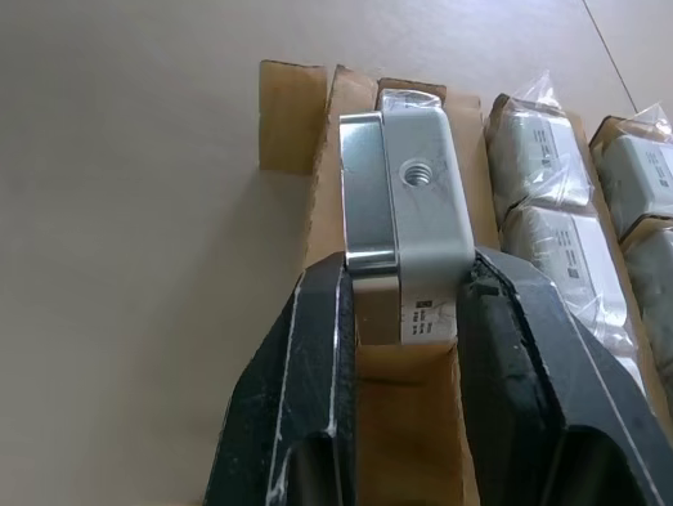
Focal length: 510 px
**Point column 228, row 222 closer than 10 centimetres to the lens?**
no

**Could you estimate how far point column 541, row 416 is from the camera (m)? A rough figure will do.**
0.06 metres.

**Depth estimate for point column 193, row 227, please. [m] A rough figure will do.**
The depth is 0.19 metres.

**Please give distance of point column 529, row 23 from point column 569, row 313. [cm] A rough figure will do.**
It's about 30 centimetres.

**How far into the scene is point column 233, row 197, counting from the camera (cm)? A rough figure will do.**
20 centimetres, roughly.

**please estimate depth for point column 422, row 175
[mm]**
Approximately 97 millimetres.

